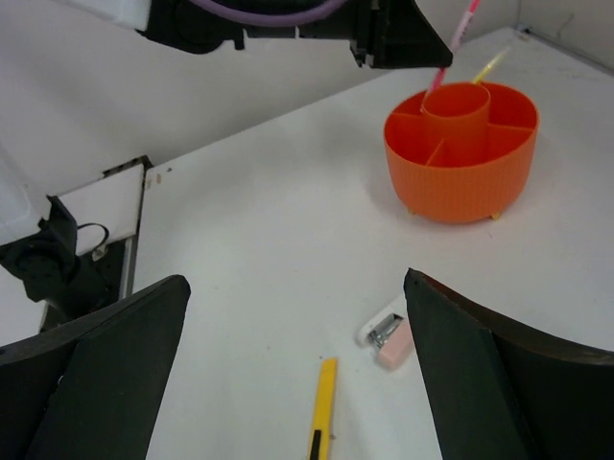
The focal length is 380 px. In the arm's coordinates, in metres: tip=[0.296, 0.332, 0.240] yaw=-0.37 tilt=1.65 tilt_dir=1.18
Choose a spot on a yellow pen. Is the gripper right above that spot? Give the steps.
Yellow pen: pixel (324, 397)
Where the gripper would land: (372, 444)
Offset right in the image: about -0.037 m
Offset up in the image: about 0.039 m
Image right, in the arm's axes = (cos(yaw), sin(yaw)) = (cos(-0.37), sin(-0.37)) = (0.932, -0.362)
Image up, in the arm's axes = (-sin(yaw), cos(yaw)) = (0.362, 0.932)
Move = offset right * image right + offset up * image up = -0.037 * (0.932, -0.362) + 0.039 * (0.362, 0.932) = (-0.020, 0.050) m
Target = tip + move = (0.296, 0.332) + (-0.020, 0.050) = (0.276, 0.382) m
Length of the move = sqrt((-0.020)^2 + 0.050^2) = 0.054 m
Lined up (within 0.02 m)? 0.054 >= 0.02, so no
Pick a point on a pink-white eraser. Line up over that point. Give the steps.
Pink-white eraser: pixel (397, 349)
Where the gripper would land: (372, 444)
Offset right in the image: about 0.033 m
Offset up in the image: about 0.065 m
Image right, in the arm's axes = (cos(yaw), sin(yaw)) = (cos(-0.37), sin(-0.37)) = (0.932, -0.362)
Image up, in the arm's axes = (-sin(yaw), cos(yaw)) = (0.362, 0.932)
Move = offset right * image right + offset up * image up = 0.033 * (0.932, -0.362) + 0.065 * (0.362, 0.932) = (0.054, 0.049) m
Target = tip + move = (0.296, 0.332) + (0.054, 0.049) = (0.350, 0.381) m
Length of the move = sqrt(0.054^2 + 0.049^2) = 0.073 m
Lined up before moving (within 0.02 m)? 0.073 >= 0.02, so no
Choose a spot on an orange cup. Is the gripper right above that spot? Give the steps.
Orange cup: pixel (470, 98)
Where the gripper would land: (372, 444)
Offset right in the image: about 0.150 m
Offset up in the image: about 0.273 m
Image right, in the arm's axes = (cos(yaw), sin(yaw)) = (cos(-0.37), sin(-0.37)) = (0.932, -0.362)
Image up, in the arm's axes = (-sin(yaw), cos(yaw)) = (0.362, 0.932)
Move = offset right * image right + offset up * image up = 0.150 * (0.932, -0.362) + 0.273 * (0.362, 0.932) = (0.239, 0.200) m
Target = tip + move = (0.296, 0.332) + (0.239, 0.200) = (0.535, 0.532) m
Length of the move = sqrt(0.239^2 + 0.200^2) = 0.312 m
Lined up (within 0.02 m)? 0.312 >= 0.02, so no
